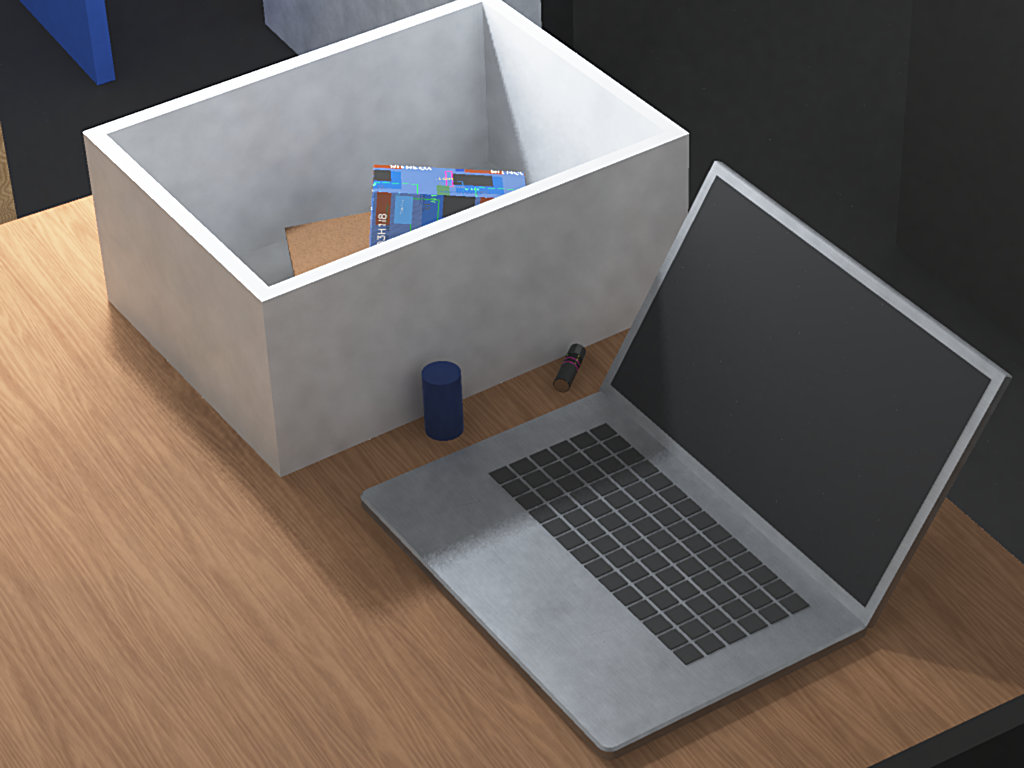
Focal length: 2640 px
### Report the depth value at the laptop @ (707,481).
[1] 7 feet [2] 2 feet [3] 4 feet [4] 1 foot
1

### How far off is the battery @ (569,368) from whoever took this picture?
[1] 3 feet [2] 2 feet [3] 4 feet [4] 7 feet
4

### Estimate the true distance between the spot at (690,186) and the spot at (38,139).
[1] 6 feet [2] 2 feet [3] 3 feet
3

### How far is the spot at (466,605) located from the battery @ (569,368)? No need to be exact.
1 foot.

### i need the depth for the spot at (760,513)
[1] 13 feet [2] 7 feet
2

### Tell me the distance between the camera and the cylinder @ (442,400).
[1] 7 feet [2] 4 feet
1

### Give the depth of the spot at (767,376) relative to the camera.
[1] 14 feet [2] 7 feet [3] 2 feet [4] 3 feet
2

